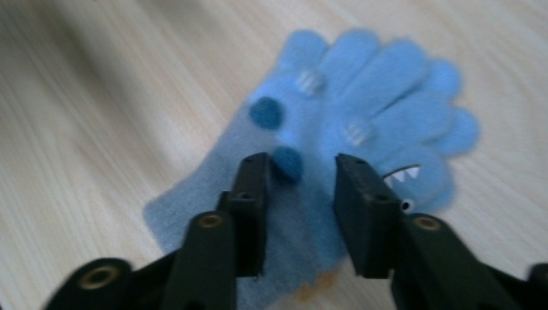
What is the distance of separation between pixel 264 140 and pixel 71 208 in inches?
4.64

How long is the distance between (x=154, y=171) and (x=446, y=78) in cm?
14.4

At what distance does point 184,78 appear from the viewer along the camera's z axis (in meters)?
0.15

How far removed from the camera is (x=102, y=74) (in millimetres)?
158

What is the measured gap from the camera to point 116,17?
0.16 m

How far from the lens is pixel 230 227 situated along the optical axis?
6.4 centimetres

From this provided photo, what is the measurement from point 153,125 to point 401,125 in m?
0.12

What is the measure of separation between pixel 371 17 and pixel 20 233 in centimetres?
21.4

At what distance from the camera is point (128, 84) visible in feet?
0.51

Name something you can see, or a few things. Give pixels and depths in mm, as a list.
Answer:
- top glove [361,129]: 113 mm

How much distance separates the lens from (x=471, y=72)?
0.13 m

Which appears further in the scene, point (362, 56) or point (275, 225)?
point (362, 56)

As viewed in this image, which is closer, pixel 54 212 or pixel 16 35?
pixel 54 212

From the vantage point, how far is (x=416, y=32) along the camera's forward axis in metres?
0.14

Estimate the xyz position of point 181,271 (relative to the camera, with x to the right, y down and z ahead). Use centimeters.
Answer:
(-1.7, 2.2, 5.1)

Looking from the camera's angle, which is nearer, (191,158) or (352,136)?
(352,136)

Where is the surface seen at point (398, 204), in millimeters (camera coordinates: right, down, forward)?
(30, 12, 66)

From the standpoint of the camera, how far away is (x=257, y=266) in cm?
7.2
